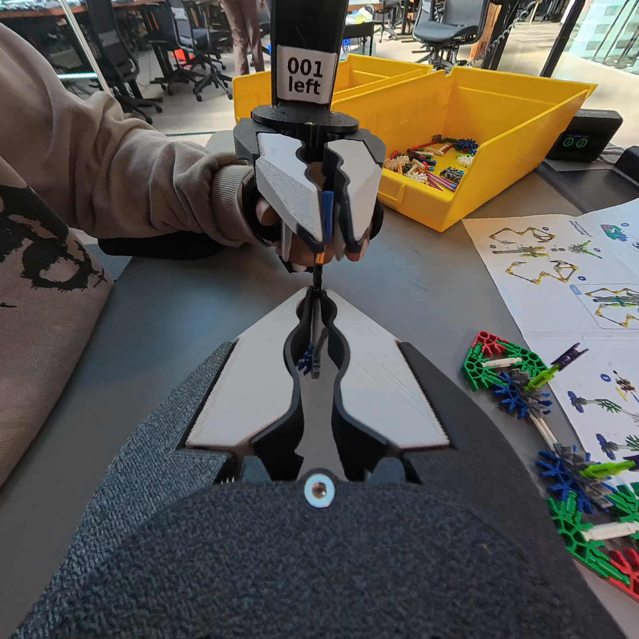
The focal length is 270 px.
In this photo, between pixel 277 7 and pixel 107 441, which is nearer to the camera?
pixel 277 7

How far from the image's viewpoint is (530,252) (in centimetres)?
30.5

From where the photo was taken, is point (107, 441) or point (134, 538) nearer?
point (134, 538)

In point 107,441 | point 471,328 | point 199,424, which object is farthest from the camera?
point 471,328

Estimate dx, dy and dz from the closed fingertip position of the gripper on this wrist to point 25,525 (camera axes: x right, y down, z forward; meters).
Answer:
(-0.183, 0.143, 0.014)

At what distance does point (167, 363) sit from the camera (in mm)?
236

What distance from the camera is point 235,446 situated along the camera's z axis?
2.50 inches

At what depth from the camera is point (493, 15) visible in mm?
3126

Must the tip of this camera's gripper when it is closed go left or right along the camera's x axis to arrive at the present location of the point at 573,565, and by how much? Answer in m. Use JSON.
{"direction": "right", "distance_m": 0.044}

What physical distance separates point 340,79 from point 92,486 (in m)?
0.767

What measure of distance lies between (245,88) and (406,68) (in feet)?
0.970

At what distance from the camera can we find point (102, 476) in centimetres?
18.2

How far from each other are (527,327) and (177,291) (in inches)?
13.73

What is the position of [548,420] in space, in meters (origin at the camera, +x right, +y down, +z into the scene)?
(0.165, 0.073, 0.193)

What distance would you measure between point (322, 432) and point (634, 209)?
1.465 ft

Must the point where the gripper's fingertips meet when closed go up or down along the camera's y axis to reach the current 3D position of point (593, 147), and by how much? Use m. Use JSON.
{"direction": "up", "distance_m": 0.254}

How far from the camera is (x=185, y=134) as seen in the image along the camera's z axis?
2.613 metres

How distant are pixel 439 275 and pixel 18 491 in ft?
1.262

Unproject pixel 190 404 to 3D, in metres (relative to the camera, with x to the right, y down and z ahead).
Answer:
(-0.035, 0.023, 0.073)

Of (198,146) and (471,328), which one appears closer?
(471,328)

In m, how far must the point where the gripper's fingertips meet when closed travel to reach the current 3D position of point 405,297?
0.149

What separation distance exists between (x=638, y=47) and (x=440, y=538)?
6326 millimetres

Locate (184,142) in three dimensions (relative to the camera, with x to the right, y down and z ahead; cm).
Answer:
(-14.2, -18.5, 28.1)

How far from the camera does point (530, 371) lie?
0.211 metres

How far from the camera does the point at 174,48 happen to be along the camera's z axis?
3285 mm

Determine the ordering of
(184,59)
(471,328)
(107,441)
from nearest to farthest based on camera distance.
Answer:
(107,441), (471,328), (184,59)

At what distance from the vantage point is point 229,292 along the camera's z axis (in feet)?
0.944
